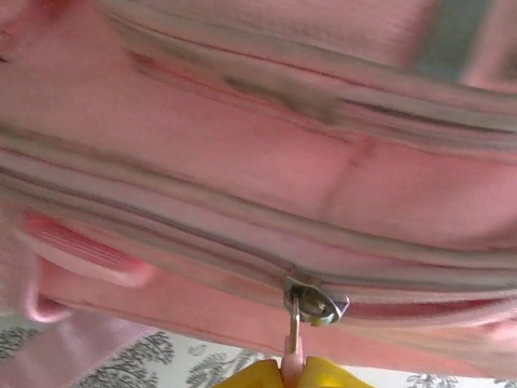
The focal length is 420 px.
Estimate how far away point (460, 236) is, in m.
0.073
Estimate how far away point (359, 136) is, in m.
0.074
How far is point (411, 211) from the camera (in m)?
0.074
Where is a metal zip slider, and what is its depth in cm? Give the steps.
Pixel: (321, 308)
Edges: (285, 288), (340, 318)
Span in pixels = sqrt((340 - 285)^2 + (318 - 288)^2) = 63 px
Real span: about 1.2 cm
Distance from the camera = focal length * real span / span in pixels = 420 * 1.2 / 63 = 8.0 cm
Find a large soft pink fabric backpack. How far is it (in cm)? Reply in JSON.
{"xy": [187, 152], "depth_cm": 7.8}
